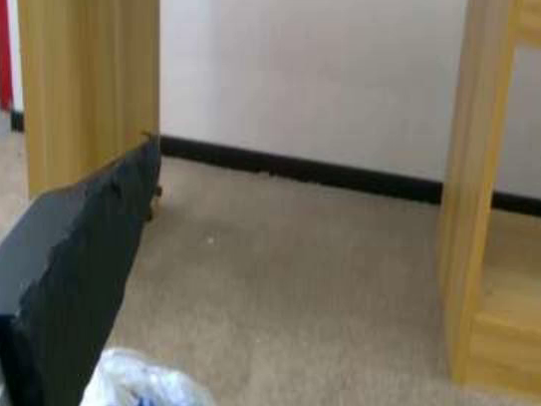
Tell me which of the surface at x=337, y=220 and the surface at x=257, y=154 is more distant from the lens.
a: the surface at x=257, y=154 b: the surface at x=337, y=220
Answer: a
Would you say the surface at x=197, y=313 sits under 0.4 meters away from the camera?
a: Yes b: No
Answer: b
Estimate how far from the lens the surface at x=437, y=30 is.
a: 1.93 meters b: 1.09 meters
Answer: b
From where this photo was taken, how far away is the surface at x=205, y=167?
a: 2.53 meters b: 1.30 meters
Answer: b
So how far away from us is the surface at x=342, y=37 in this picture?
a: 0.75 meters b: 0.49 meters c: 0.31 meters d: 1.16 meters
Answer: d
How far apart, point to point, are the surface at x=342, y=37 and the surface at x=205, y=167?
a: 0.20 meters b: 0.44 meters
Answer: b
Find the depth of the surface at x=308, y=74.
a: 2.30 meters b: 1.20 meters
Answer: b
